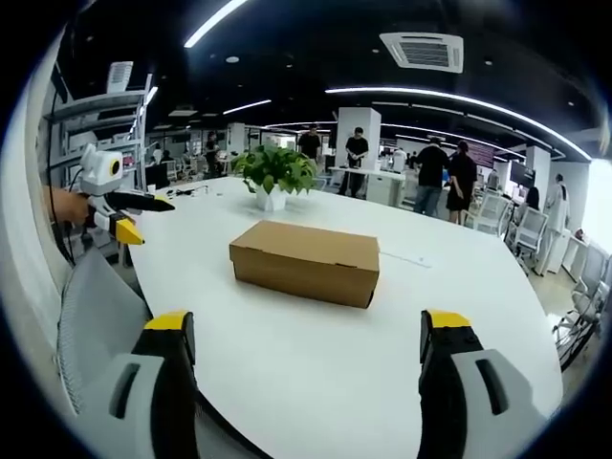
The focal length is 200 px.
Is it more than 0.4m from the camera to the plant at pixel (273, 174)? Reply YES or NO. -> YES
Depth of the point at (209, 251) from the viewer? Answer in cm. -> Around 54cm.
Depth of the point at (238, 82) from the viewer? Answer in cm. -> Close to 350cm.
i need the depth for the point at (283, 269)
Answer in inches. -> The point at (283, 269) sits about 15in away.
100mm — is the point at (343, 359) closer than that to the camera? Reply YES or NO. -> NO
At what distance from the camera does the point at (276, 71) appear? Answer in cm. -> Maybe 308cm.
